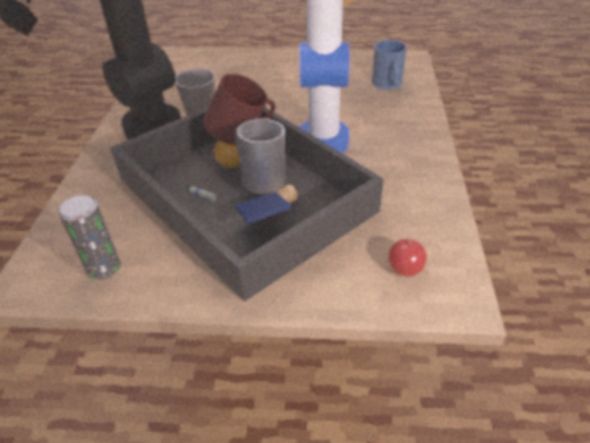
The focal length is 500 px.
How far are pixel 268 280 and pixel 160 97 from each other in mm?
502

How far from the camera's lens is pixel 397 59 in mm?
1163

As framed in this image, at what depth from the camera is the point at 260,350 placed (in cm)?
141.3

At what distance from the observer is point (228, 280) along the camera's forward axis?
29.95 inches

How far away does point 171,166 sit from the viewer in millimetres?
1001

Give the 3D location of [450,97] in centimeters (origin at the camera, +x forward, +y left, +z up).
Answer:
(242.2, -75.9, 60.6)

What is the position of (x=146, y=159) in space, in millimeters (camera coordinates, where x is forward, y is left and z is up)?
(977, 286, 120)

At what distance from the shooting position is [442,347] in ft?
4.585

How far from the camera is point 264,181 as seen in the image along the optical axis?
2.843 ft

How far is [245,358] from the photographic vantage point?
1396 mm

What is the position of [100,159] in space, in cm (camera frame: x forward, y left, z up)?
(103.3, 39.5, 12.6)

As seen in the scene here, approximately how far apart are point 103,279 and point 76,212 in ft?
0.426

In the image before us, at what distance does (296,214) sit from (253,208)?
9.2 cm

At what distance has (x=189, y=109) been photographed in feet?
3.589

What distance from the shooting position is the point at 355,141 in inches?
41.47
